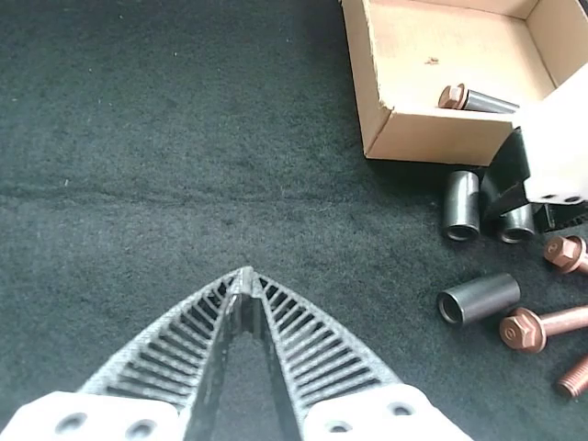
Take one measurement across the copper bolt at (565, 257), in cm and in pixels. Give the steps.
Actual size ≈ 1.9 cm
Endpoints: (565, 238), (566, 273)
Size in the image = √((566 - 565)² + (273 - 238)²) = 35 px
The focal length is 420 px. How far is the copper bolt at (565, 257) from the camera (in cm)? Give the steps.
Depth = focal length · actual size / size in the image = 420 · 1.9 / 35 = 22.8 cm
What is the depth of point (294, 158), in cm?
22.8
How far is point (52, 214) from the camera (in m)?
0.186
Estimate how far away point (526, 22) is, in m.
0.338
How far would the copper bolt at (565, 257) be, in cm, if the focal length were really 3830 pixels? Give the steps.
Depth = focal length · actual size / size in the image = 3830 · 1.9 / 35 = 207.9 cm
